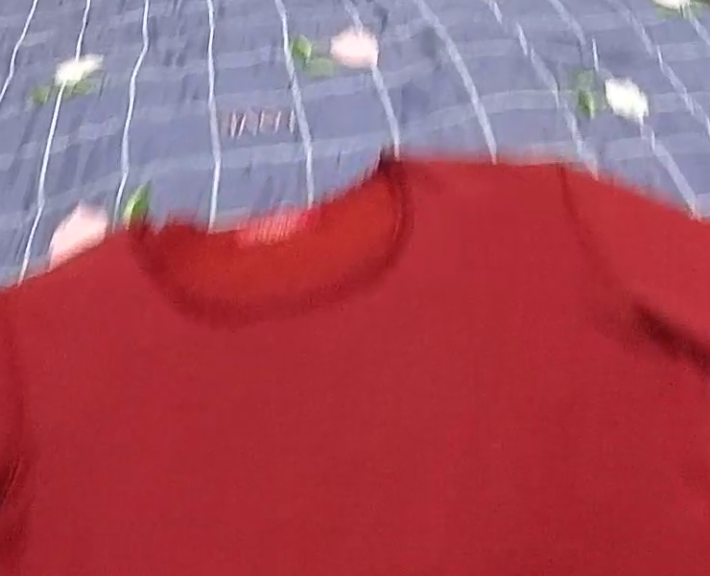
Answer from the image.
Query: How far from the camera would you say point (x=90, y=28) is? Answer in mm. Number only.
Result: 661
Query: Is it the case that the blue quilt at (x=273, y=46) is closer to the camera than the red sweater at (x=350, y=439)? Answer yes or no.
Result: No.
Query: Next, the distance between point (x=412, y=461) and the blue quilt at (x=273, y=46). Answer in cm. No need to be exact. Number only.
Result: 43
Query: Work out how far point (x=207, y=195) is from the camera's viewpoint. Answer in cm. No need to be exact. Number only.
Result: 48
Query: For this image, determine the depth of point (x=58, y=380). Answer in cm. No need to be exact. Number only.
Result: 37
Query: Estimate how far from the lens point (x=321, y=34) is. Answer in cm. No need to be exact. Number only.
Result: 63
